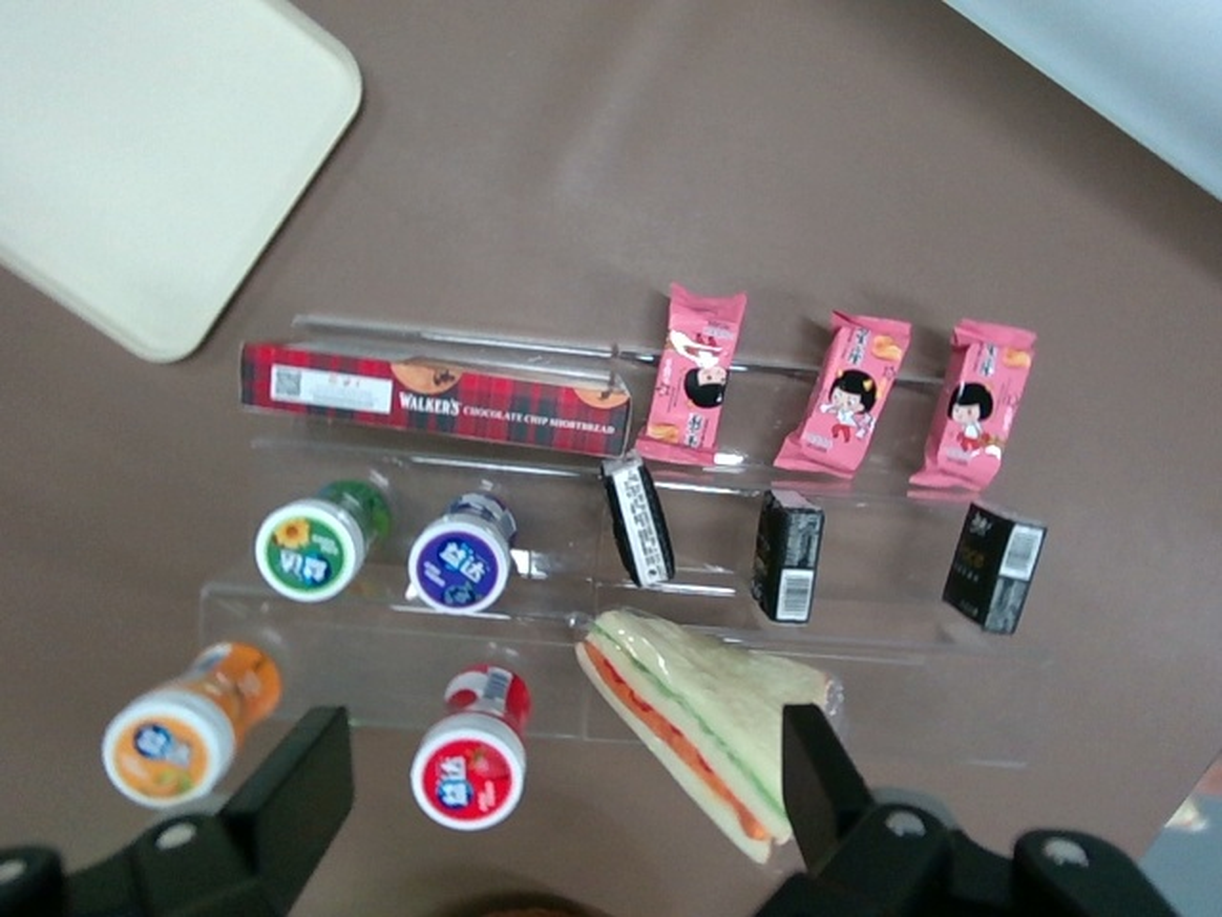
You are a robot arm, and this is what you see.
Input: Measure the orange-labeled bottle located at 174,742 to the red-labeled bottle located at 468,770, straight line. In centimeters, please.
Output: about 14.0 centimeters
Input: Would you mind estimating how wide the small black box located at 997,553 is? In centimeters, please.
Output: about 4.6 centimeters
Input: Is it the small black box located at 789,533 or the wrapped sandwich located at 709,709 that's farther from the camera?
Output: the small black box
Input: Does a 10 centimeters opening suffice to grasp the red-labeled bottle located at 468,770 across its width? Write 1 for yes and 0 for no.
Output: 1
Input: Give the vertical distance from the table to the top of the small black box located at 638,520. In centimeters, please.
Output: about 14.5 centimeters
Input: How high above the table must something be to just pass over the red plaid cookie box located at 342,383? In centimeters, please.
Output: about 11.4 centimeters
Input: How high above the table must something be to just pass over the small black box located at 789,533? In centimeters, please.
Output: about 14.6 centimeters
